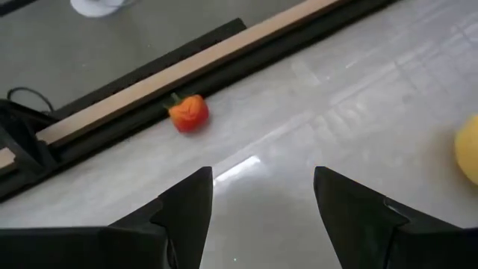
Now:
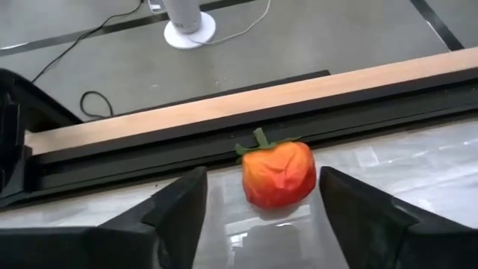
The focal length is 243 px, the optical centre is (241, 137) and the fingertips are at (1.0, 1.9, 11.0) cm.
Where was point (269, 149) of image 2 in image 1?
[179, 103]
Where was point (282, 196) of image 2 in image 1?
[191, 123]
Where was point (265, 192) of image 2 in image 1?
[183, 124]
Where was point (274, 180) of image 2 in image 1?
[184, 117]
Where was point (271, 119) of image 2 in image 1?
[183, 83]
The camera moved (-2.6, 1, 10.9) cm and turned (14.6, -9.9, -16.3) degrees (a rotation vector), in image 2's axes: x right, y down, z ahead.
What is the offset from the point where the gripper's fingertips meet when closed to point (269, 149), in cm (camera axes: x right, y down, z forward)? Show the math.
Same point in image 1: (179, 103)
Lens distortion: small
With the camera's turn undone = (179, 103) rotated by (-14.6, 9.9, 16.3) degrees = (225, 155)
Parallax in x = 225 - 269 = -44 px
Pixels from centre = 225 - 241 = -16 px
Depth = (focal length × move right - pixels from centre × move ahead) / parallax = (243 × (-2.6) - (-16) × 10.9) / (-44) = (-631.8 - (-174.4)) / (-44) = -457.4 / (-44) = 10.4 cm
Right of the camera = (x - centre x) × depth / focal length = (269 - 241) × 10.4 / 243 = 1.2 cm
Down from the camera = (y - centre y) × depth / focal length = (149 - 137) × 10.4 / 243 = 0.5 cm
From the fingertips = (right, down, depth) - fingertips = (1.2, 0.5, 10.4) - (1.0, 1.9, 11.0) = (0.2, -1.4, -0.6) cm
If I closed now, would that point be between the fingertips? maybe
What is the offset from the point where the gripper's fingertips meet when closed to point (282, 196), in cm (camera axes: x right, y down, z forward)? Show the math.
Same point in image 1: (191, 123)
Lens distortion: small
With the camera's turn undone = (191, 123) rotated by (-14.6, 9.9, 16.3) degrees = (230, 177)
Parallax in x = 230 - 282 = -52 px
Pixels from centre = 230 - 241 = -11 px
Depth = (focal length × move right - pixels from centre × move ahead) / parallax = (243 × (-2.6) - (-11) × 10.9) / (-52) = (-631.8 - (-119.9)) / (-52) = -511.9 / (-52) = 9.8 cm
Right of the camera = (x - centre x) × depth / focal length = (282 - 241) × 9.8 / 243 = 1.7 cm
Down from the camera = (y - centre y) × depth / focal length = (196 - 137) × 9.8 / 243 = 2.4 cm
From the fingertips = (right, down, depth) - fingertips = (1.7, 2.4, 9.8) - (1.0, 1.9, 11.0) = (0.7, 0.5, -1.2) cm
If I closed now, would that point be between the fingertips? yes
